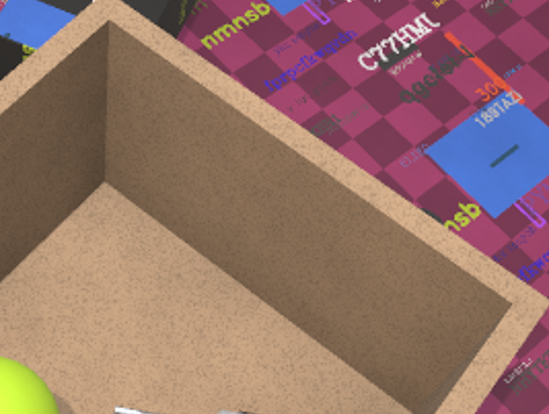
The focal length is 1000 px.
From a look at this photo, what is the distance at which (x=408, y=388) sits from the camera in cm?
43.3

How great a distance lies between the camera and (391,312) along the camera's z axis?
0.40 m

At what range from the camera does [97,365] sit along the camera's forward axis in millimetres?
433

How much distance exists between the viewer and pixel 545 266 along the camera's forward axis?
0.50 meters

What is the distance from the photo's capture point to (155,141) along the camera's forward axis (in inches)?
16.62

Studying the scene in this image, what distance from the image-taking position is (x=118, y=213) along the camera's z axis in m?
0.47

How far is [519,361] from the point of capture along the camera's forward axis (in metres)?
0.47

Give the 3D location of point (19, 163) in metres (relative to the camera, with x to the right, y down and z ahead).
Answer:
(-0.100, -0.017, 0.388)

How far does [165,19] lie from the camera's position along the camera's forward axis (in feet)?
1.61

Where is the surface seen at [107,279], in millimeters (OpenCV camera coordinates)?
(-76, 33, 454)

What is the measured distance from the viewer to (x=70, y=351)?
1.423ft
